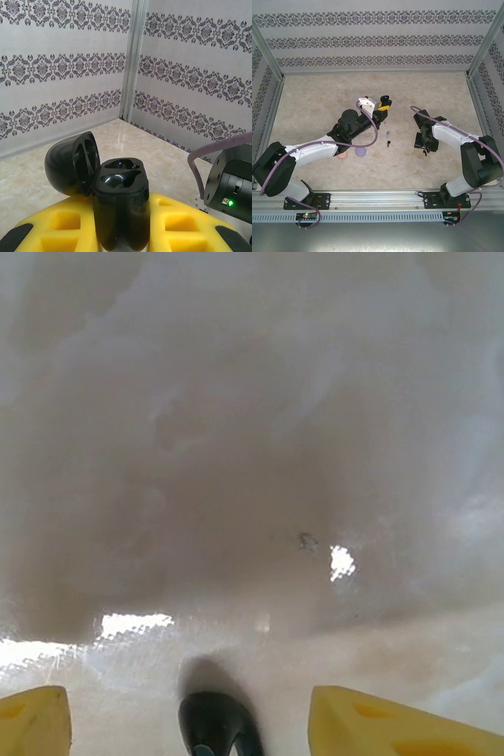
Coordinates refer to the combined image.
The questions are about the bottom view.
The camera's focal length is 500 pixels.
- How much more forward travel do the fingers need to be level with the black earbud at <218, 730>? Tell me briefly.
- Still 0.6 cm.
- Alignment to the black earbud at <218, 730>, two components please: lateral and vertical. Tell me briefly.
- Jog 0.6 cm right and 1.2 cm down.
